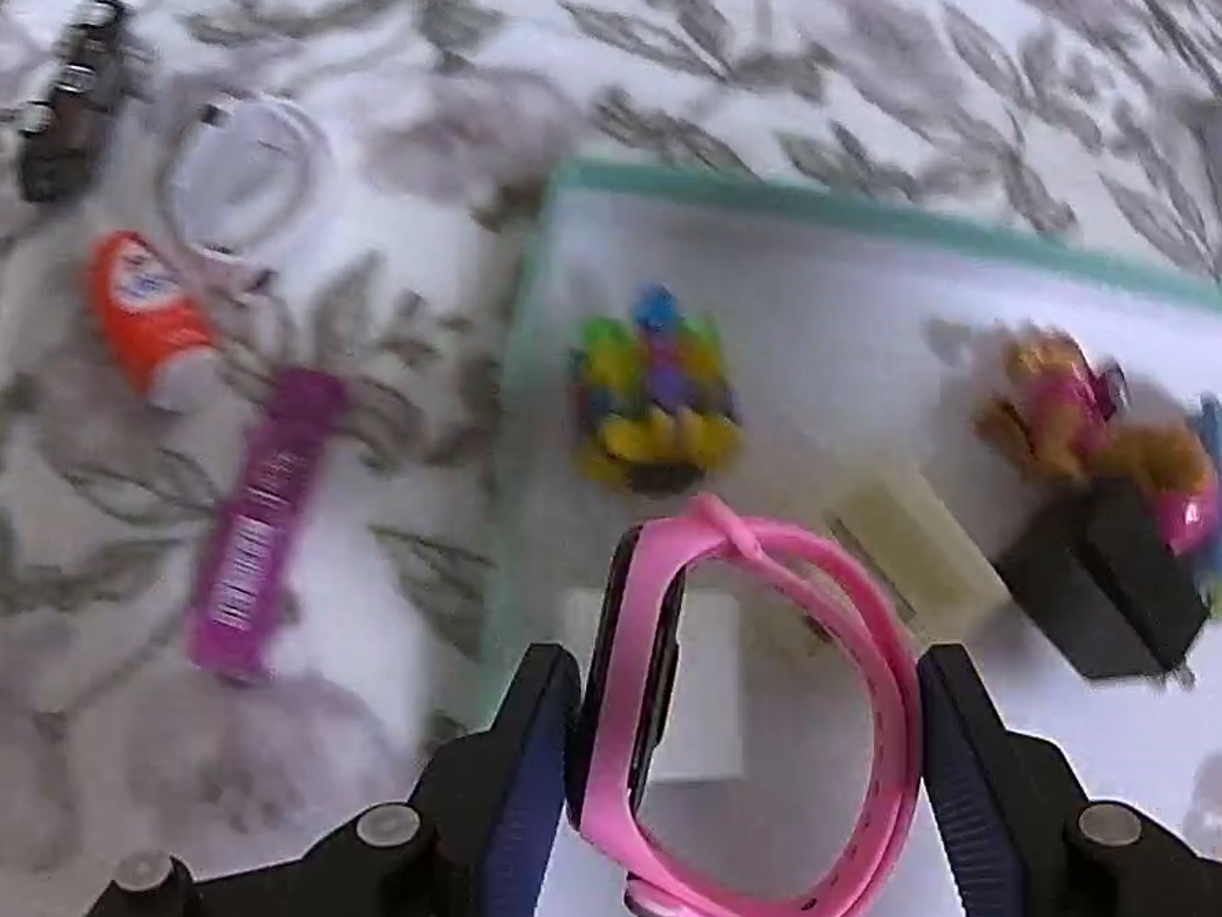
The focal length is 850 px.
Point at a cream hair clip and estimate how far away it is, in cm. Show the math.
Location: (915, 558)
Edges: (855, 477), (976, 625)
Span in the image = sqrt((976 - 855)^2 + (625 - 477)^2) = 191 px
True span ≈ 4.7 cm
Distance from the camera = focal length * true span / span in the image = 850 * 4.7 / 191 = 20.9 cm
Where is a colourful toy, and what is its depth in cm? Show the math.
Location: (654, 386)
Edges: (630, 316), (671, 493)
Span in the image = sqrt((671 - 630)^2 + (493 - 316)^2) = 182 px
True span ≈ 4.3 cm
Distance from the camera = focal length * true span / span in the image = 850 * 4.3 / 182 = 20.1 cm
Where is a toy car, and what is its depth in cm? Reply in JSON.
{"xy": [69, 103], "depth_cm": 17.9}
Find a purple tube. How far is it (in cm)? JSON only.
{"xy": [269, 523], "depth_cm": 18.2}
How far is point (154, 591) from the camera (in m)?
0.18
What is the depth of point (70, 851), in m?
0.15
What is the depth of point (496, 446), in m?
0.21
